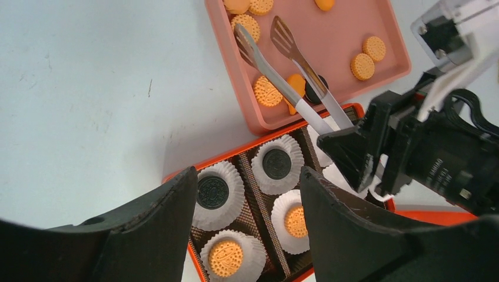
**Question:** Is the pink tray at [329, 32] positioned less than 0.78 metres from the arm's fingertips? Write 1 for yes and 0 for no.
**Answer:** 1

**Question:** Are my fingertips within 0.1 metres of the orange cookie at [226, 252]? Write 1 for yes and 0 for no.
**Answer:** 0

